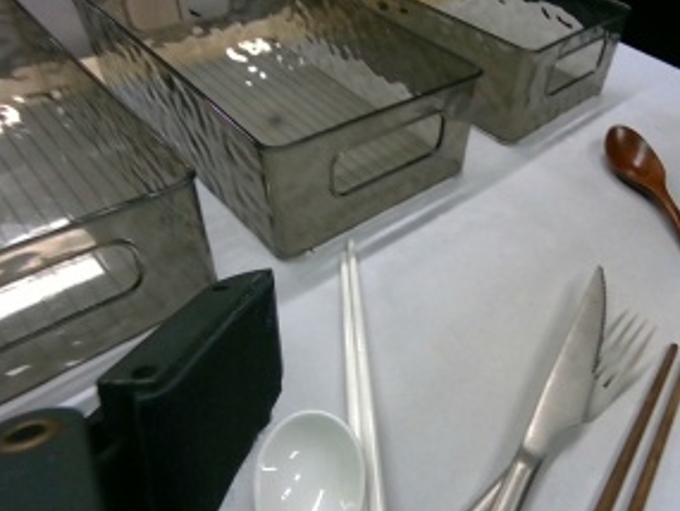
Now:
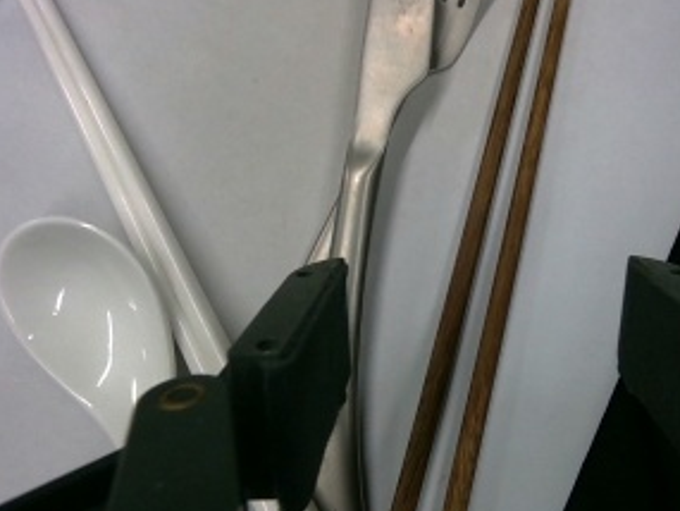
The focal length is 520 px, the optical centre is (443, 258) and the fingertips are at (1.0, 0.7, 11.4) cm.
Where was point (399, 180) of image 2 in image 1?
[540, 484]
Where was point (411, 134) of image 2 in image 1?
[555, 456]
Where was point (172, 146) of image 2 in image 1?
[395, 400]
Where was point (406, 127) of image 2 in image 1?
[555, 450]
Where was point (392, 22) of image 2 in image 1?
[565, 381]
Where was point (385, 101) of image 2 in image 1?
[549, 426]
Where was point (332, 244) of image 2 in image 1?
[489, 510]
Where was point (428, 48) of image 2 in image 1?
[584, 404]
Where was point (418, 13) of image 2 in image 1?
[582, 381]
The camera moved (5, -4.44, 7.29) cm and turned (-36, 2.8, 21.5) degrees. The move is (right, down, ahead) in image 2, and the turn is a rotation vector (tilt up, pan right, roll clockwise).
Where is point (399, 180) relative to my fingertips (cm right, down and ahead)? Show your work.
In image 1: (540, 484)
Lens distortion: small
With the camera's turn undone = (540, 484) rotated by (36, -2.8, -21.5) degrees = (522, 106)
Disparity in x = 522 - 399 = 123 px
Pixels from centre = 522 - 443 = 79 px
Depth = (focal length * move right - pixels from centre * move ahead) / disparity = (520 * 5 - 79 * 7.29) / 123 = (2600 - 575.91) / 123 = 2024.09 / 123 = 16.5 cm
Right of the camera = (x - centre x) * depth / focal length = (399 - 443) * 16.5 / 520 = -1.4 cm
Down from the camera = (y - centre y) * depth / focal length = (180 - 258) * 16.5 / 520 = -2.5 cm
Offset = (right, down, depth) - fingertips = (-1.4, -2.5, 16.5) - (1.0, 0.7, 11.4) = (-2.4, -3.2, 5.1) cm
If I closed now, would that point be between the fingertips? no
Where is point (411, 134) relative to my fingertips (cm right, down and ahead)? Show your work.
In image 1: (555, 456)
Lens distortion: small
With the camera's turn undone = (555, 456) rotated by (36, -2.8, -21.5) degrees = (529, 75)
Disparity in x = 529 - 411 = 118 px
Pixels from centre = 529 - 443 = 86 px
Depth = (focal length * move right - pixels from centre * move ahead) / disparity = (520 * 5 - 86 * 7.29) / 118 = (2600 - 626.94) / 118 = 1973.06 / 118 = 16.7 cm
Right of the camera = (x - centre x) * depth / focal length = (411 - 443) * 16.7 / 520 = -1.0 cm
Down from the camera = (y - centre y) * depth / focal length = (134 - 258) * 16.7 / 520 = -4.0 cm
Offset = (right, down, depth) - fingertips = (-1.0, -4.0, 16.7) - (1.0, 0.7, 11.4) = (-2.0, -4.7, 5.3) cm
If I closed now, would that point be between the fingertips? no
